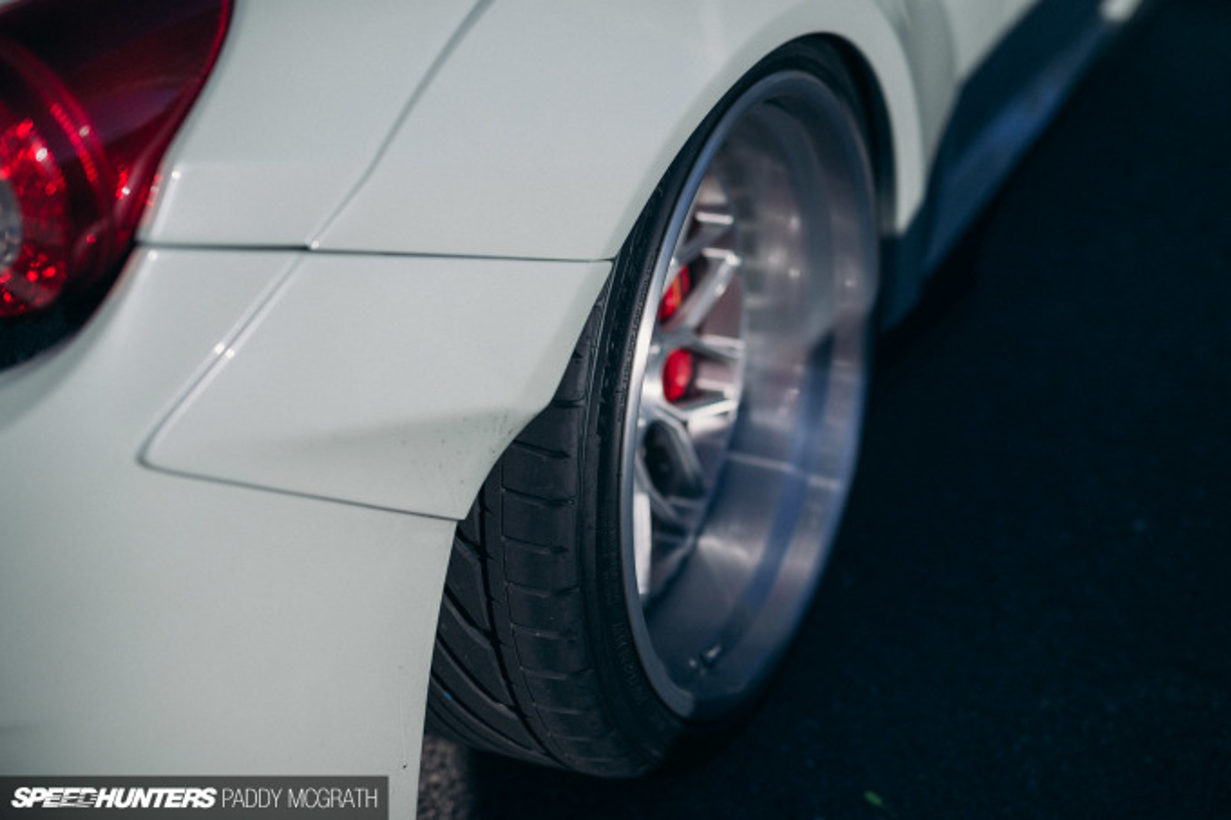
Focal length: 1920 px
Give the depth of the black tire @ (574,471) relative to the camera.
~1.3m
From the camera, how far is the red brake caliper?
~1.7m
Distance of the silver alloy wheel from the lens?
~1.7m
Compare the depth of pixel (962,529) and the wheel lip; which is closer to the camera?
the wheel lip
What's the distance from my viewpoint to pixel (6,679)?
~1.1m
